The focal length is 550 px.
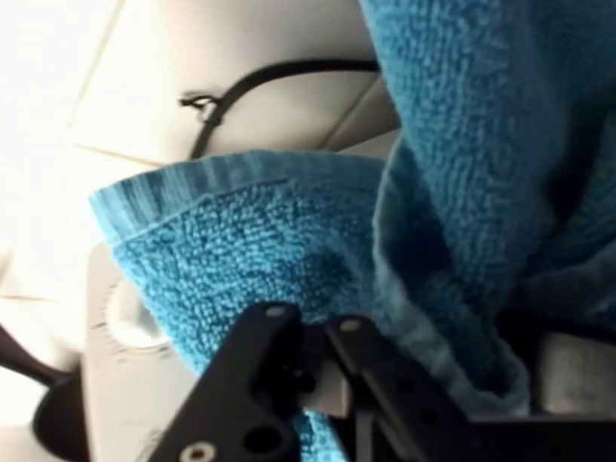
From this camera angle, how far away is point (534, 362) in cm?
12.2

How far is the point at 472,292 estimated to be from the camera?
12.4cm

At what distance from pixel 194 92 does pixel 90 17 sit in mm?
50

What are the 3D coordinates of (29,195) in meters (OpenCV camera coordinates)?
(-0.124, -0.016, 0.260)

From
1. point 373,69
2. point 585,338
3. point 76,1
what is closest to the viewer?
point 585,338

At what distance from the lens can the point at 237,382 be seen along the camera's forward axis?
10.1 cm

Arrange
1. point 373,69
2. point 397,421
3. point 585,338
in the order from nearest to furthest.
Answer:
point 397,421, point 585,338, point 373,69

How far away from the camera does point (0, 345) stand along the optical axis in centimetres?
28.4

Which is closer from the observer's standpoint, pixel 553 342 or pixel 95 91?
pixel 553 342

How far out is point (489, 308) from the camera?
0.405 ft

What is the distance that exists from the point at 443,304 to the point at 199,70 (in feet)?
0.513

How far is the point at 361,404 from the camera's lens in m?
0.100

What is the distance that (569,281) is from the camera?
12.7 cm

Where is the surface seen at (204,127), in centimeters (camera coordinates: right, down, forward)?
(-4.6, -4.7, 25.6)

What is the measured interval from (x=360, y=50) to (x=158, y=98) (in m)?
0.090

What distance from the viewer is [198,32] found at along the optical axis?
219 mm

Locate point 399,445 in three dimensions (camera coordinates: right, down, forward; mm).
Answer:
(14, 32, 83)

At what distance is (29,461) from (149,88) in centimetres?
33.0

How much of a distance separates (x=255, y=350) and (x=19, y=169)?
0.183 meters

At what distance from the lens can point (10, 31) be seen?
0.200m

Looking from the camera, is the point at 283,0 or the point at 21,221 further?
the point at 21,221

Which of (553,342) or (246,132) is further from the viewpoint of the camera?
(246,132)

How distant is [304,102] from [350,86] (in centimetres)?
2.4
